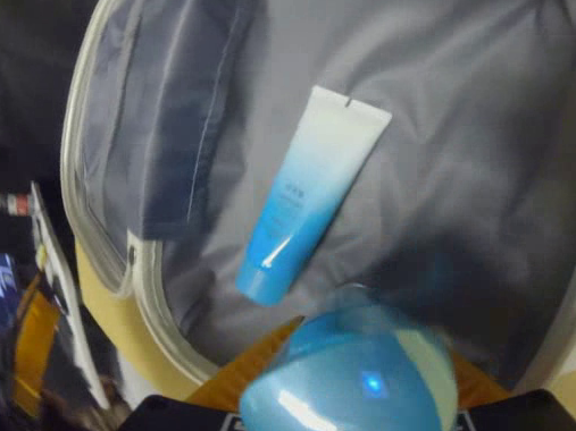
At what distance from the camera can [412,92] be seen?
171mm

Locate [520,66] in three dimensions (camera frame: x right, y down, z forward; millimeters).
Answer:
(105, -77, 134)

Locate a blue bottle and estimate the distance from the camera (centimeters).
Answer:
(350, 414), 5.7 centimeters

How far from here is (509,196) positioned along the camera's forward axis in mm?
140

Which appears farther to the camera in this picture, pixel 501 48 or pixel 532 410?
pixel 501 48

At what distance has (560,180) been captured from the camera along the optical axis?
0.126 meters

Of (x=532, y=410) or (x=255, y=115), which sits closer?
(x=532, y=410)

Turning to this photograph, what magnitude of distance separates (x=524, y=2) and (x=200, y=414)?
0.223 meters

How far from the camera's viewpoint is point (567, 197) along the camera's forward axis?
124mm

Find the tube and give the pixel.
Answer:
[310, 193]

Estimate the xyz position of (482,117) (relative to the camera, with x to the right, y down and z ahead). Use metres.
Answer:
(0.090, -0.051, 0.151)

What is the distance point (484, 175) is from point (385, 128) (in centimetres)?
5.8

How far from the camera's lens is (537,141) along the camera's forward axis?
0.439 feet

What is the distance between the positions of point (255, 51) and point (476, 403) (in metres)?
0.241

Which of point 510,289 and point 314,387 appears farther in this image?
point 510,289

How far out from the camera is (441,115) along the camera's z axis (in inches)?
6.45

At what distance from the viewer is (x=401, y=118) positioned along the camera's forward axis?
6.96 inches

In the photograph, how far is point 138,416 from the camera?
7.4cm
